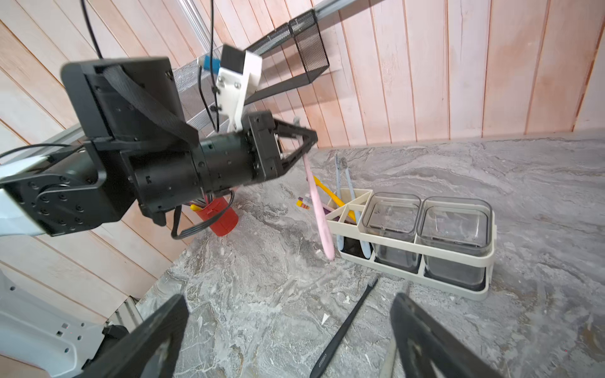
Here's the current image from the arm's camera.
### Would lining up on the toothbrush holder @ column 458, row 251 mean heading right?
yep

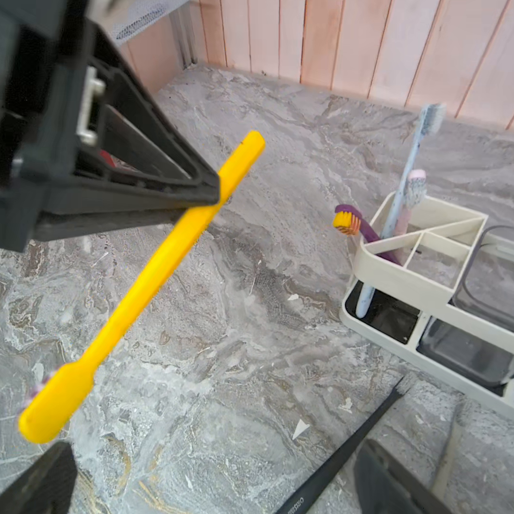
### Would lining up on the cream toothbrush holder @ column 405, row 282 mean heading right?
yep

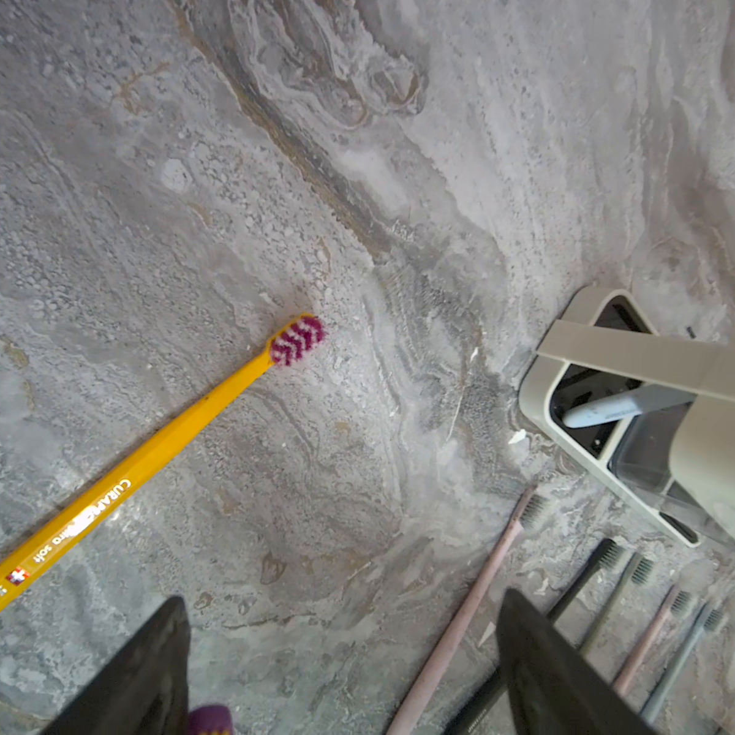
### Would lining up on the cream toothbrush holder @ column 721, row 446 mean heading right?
yep

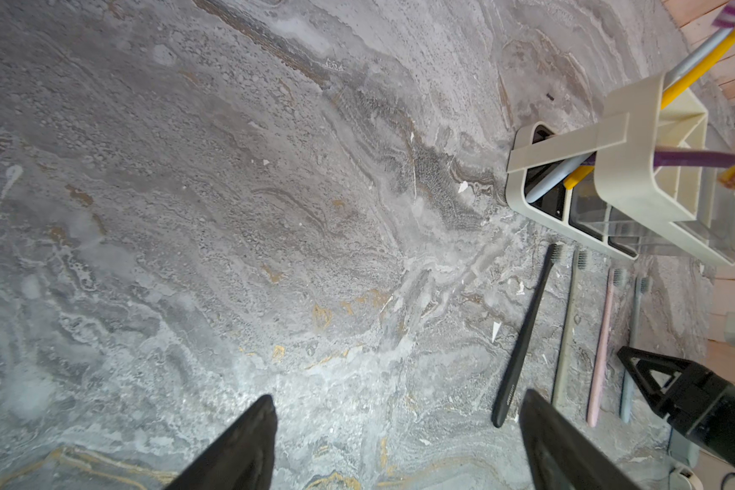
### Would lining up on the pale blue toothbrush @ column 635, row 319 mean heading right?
yep

